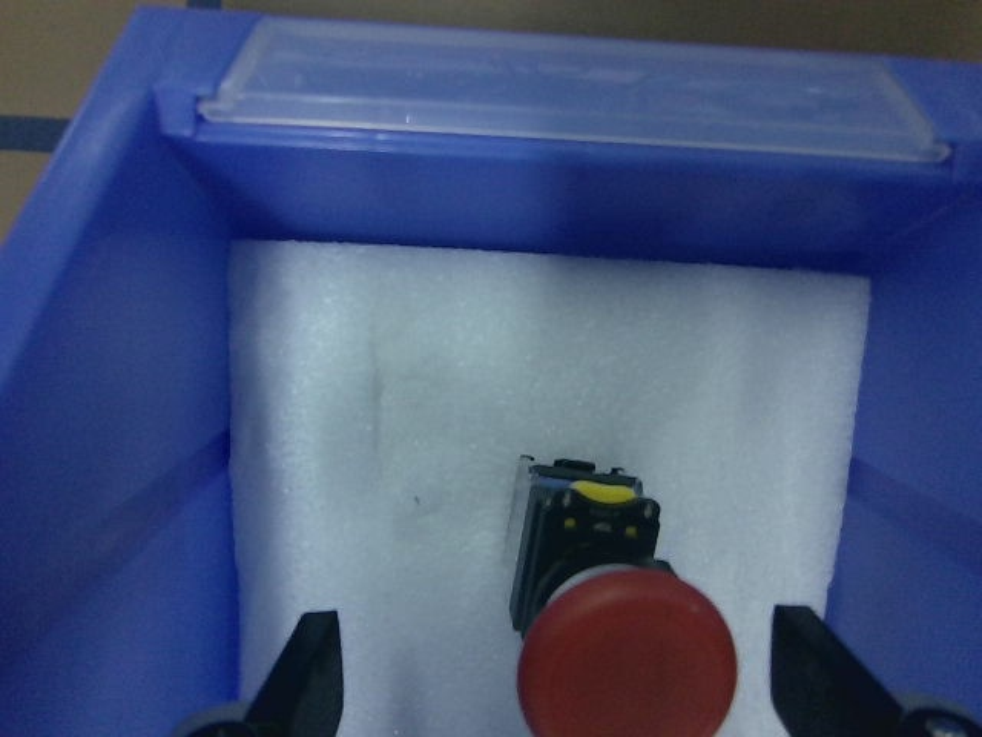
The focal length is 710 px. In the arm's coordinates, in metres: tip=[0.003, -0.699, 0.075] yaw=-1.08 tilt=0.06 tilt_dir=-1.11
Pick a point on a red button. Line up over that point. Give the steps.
Red button: at (629, 656)
Where the gripper would land: (550, 626)
Error right in the image: about 0.008 m
Error up in the image: about 0.014 m (measured in the arm's xy plane; from this camera angle, the point appears below the landing spot)
Image right, in the arm's axes = (cos(yaw), sin(yaw)) = (cos(-1.08), sin(-1.08)) = (0.471, -0.882)
Image up, in the arm's axes = (-sin(yaw), cos(yaw)) = (0.882, 0.471)
Move = error right * image right + error up * image up = 0.008 * (0.471, -0.882) + 0.014 * (0.882, 0.471) = (0.016, 0.000) m
Goal = tip + move = (0.003, -0.699) + (0.016, 0.000) = (0.019, -0.699) m
Distance to move = sqrt(0.016^2 + 0.000^2) = 0.016 m
Lined up already (within 0.02 m)? 0.016 < 0.02, so yes
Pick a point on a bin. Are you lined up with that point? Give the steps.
Bin: at (502, 142)
Where the gripper would land: (550, 626)
Error right in the image: about -0.008 m
Error up in the image: about 0.105 m
Image right, in the arm's axes = (cos(yaw), sin(yaw)) = (cos(-1.08), sin(-1.08)) = (0.471, -0.882)
Image up, in the arm's axes = (-sin(yaw), cos(yaw)) = (0.882, 0.471)
Move = error right * image right + error up * image up = -0.008 * (0.471, -0.882) + 0.105 * (0.882, 0.471) = (0.089, 0.057) m
Goal = tip + move = (0.003, -0.699) + (0.089, 0.057) = (0.092, -0.642) m
Distance to move = sqrt(0.089^2 + 0.057^2) = 0.106 m
Lined up (within 0.02 m)? 0.106 >= 0.02, so no
